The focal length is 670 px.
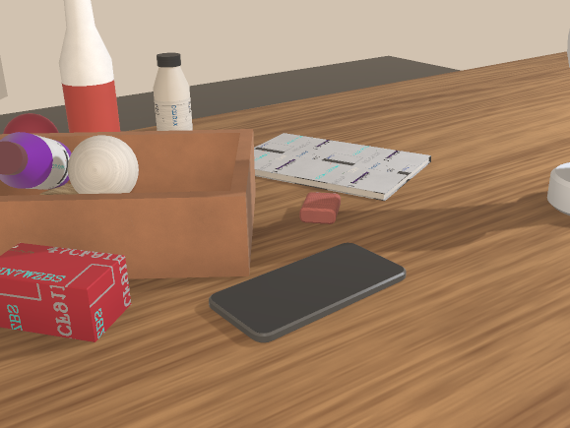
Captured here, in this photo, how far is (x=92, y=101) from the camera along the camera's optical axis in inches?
30.41

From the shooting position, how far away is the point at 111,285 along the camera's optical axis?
0.51 metres

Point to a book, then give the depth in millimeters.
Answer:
(337, 165), 814 millimeters

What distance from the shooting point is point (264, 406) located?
0.42 metres

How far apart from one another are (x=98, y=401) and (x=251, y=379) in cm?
9.9

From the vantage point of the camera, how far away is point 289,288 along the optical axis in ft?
1.78

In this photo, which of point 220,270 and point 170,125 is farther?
point 170,125

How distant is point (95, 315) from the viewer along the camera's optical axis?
48.7cm

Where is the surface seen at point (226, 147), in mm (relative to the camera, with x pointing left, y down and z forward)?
(63, -73, 727)

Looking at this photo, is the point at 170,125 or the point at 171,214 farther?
the point at 170,125

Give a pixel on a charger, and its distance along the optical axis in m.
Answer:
[320, 208], 0.673 m

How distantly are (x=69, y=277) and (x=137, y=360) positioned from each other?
0.263 ft

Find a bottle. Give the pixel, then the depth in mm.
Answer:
(30, 161), 609 mm

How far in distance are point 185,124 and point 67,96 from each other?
0.15 m

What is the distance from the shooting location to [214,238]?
56.4cm

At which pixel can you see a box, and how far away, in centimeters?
[54,291], 48.1 centimeters

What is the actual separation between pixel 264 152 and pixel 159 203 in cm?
33.2

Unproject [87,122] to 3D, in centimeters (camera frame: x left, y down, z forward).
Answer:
(23.2, -10.7, 78.1)

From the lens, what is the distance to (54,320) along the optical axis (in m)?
0.49

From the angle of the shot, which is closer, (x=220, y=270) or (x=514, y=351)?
(x=514, y=351)

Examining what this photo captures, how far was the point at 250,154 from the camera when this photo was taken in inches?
25.82
